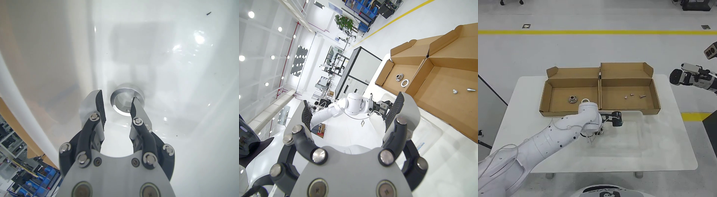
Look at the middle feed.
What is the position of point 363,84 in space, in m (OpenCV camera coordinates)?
(0.137, -0.150, 1.206)

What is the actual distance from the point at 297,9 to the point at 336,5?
219.2 centimetres

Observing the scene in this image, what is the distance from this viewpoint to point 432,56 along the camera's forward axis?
0.36 metres

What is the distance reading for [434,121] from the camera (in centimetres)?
33.1

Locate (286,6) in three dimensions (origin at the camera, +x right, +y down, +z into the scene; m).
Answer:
(-2.626, -3.539, 3.232)

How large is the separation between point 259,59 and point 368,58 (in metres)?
4.45

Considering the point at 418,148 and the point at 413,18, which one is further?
the point at 413,18

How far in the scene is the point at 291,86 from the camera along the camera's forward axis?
225.58 inches

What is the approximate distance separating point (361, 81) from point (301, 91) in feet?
19.23

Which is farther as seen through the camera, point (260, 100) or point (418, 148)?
point (260, 100)

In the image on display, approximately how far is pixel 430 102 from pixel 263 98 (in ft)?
20.21

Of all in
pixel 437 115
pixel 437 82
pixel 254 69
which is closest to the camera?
pixel 437 115

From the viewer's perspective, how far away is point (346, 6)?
4.55 m

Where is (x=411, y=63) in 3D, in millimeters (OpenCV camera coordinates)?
(359, -198, 525)

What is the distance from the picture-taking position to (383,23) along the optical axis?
135.30 inches

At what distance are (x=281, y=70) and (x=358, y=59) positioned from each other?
558.4 cm

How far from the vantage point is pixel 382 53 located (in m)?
2.60

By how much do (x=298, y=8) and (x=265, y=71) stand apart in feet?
11.06

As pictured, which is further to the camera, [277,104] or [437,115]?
[277,104]

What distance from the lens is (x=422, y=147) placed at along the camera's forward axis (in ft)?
1.09

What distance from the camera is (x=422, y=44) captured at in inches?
23.21

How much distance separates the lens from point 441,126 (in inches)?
11.89

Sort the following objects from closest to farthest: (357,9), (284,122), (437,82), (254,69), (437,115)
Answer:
(437,115)
(437,82)
(254,69)
(357,9)
(284,122)
